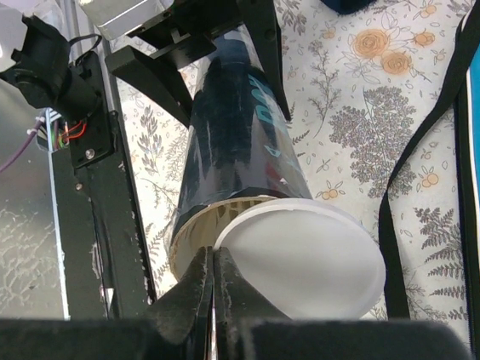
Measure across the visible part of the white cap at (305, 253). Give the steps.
Actual size ≈ 5.9 cm
Edges: (254, 206), (367, 311)
Size in the image = √((367 - 254)² + (311 - 206)²) = 154 px
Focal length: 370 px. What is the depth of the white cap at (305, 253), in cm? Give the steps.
Distance = focal length · actual size / size in the image = 370 · 5.9 / 154 = 14.2 cm
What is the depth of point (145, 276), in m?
0.452
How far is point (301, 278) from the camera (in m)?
0.139
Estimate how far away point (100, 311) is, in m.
0.459
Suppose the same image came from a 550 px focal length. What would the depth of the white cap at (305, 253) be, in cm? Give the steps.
Distance = focal length · actual size / size in the image = 550 · 5.9 / 154 = 21.1 cm
